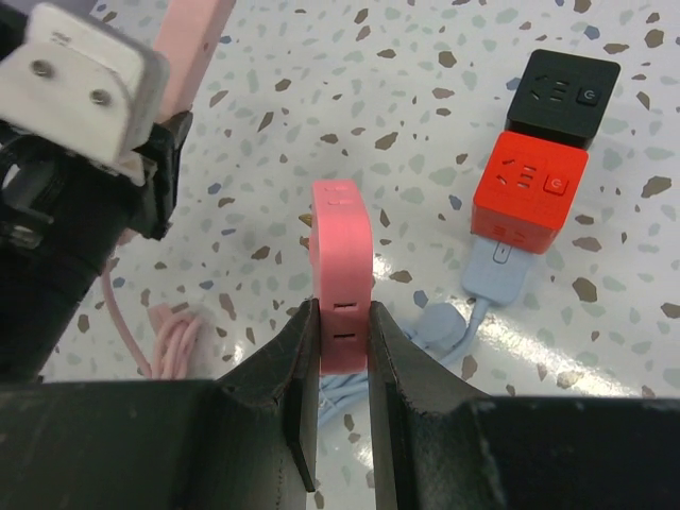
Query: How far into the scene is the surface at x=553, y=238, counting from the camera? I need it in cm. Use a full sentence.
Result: The estimated depth of the surface at x=553, y=238 from the camera is 28.0 cm.
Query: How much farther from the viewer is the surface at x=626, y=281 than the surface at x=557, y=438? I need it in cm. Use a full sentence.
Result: The depth of the surface at x=626, y=281 exceeds that of the surface at x=557, y=438 by 29.2 cm.
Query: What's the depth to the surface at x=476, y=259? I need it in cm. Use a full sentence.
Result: The surface at x=476, y=259 is at a depth of 33.0 cm.
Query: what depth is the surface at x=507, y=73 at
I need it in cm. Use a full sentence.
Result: The camera sees the surface at x=507, y=73 at a depth of 38.9 cm.
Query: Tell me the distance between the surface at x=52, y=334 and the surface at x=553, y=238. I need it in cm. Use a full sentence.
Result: distance from the surface at x=52, y=334 to the surface at x=553, y=238 is roughly 29.8 cm
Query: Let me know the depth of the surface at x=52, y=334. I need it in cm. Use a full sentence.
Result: The depth of the surface at x=52, y=334 is 20.2 cm.
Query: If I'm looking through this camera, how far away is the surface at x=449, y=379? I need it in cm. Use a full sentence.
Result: From where the picture was taken, the surface at x=449, y=379 is about 7.7 cm away.
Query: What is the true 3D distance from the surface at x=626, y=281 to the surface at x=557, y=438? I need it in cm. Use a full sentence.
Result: The distance from the surface at x=626, y=281 to the surface at x=557, y=438 is 35.4 cm.
